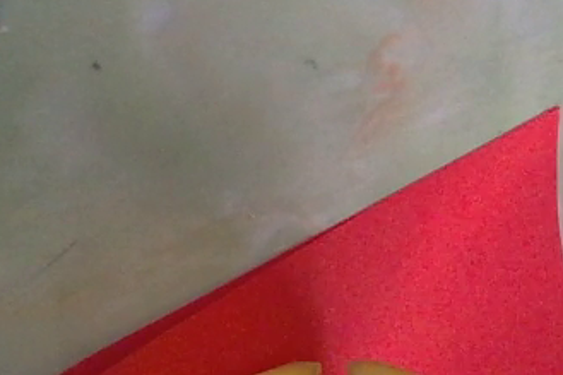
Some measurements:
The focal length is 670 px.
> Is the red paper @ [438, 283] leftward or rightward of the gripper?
The red paper? right.
